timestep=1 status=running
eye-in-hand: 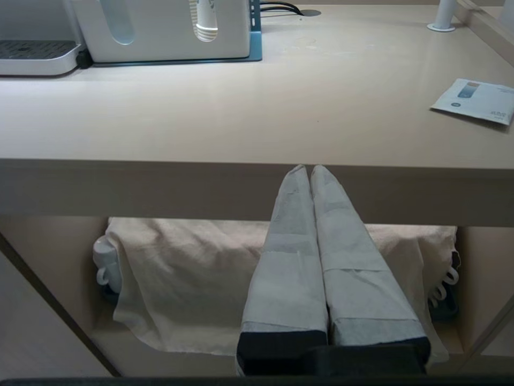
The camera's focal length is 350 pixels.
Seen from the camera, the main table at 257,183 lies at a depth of 41.8cm.
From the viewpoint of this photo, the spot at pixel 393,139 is 42.2cm away.
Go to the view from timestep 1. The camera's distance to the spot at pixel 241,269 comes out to 72.4cm.
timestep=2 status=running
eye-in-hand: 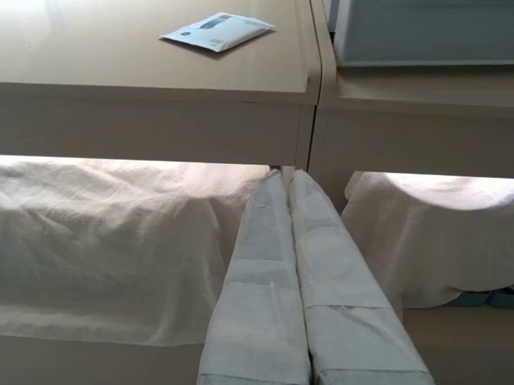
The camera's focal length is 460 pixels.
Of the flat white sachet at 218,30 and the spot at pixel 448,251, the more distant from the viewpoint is the spot at pixel 448,251.
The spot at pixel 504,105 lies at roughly 50.1cm from the camera.
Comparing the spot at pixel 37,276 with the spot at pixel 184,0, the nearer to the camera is the spot at pixel 184,0.
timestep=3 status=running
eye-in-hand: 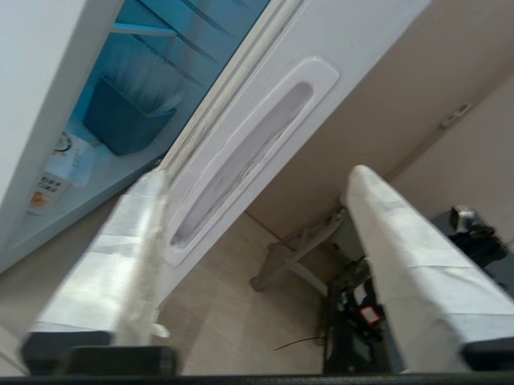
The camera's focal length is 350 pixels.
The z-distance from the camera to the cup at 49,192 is 32.1cm.
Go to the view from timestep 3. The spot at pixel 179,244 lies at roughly 21.8cm from the camera.
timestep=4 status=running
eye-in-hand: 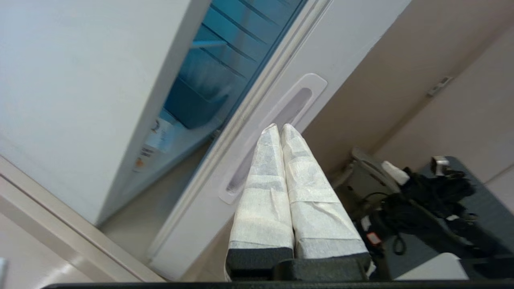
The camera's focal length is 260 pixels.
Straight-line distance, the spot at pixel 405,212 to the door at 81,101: 75.7cm.
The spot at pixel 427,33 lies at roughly 143.3cm from the camera.
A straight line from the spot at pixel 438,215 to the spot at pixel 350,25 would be 69.5cm long.
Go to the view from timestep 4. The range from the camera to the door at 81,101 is 23.6cm.
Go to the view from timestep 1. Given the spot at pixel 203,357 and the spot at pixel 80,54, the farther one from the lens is the spot at pixel 203,357.
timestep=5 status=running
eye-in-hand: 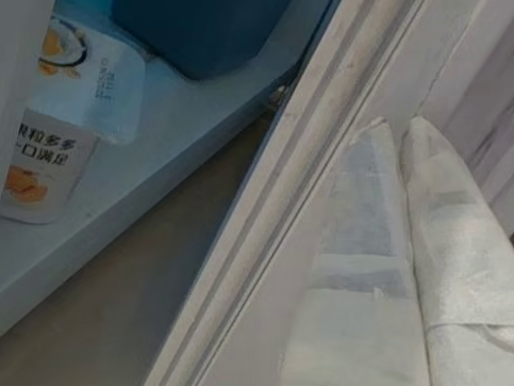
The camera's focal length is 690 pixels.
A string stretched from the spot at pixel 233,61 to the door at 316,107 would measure 28.2cm.
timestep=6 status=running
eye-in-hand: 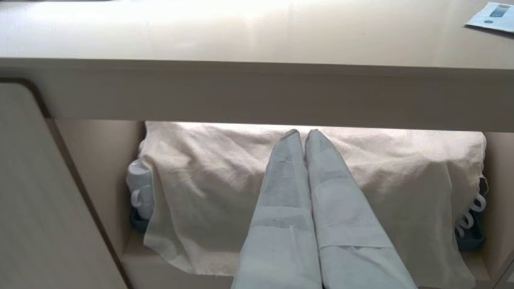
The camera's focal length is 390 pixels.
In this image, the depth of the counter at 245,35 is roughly 58.3cm.
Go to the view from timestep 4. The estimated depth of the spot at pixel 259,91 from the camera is 21.8cm.
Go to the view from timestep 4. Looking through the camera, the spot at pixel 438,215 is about 68.1cm away.
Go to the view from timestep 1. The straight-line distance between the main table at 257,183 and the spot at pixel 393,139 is 17.6cm.
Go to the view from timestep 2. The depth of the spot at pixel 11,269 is 83.1cm.
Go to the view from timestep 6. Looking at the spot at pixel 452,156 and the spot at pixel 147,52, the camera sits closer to the spot at pixel 147,52.
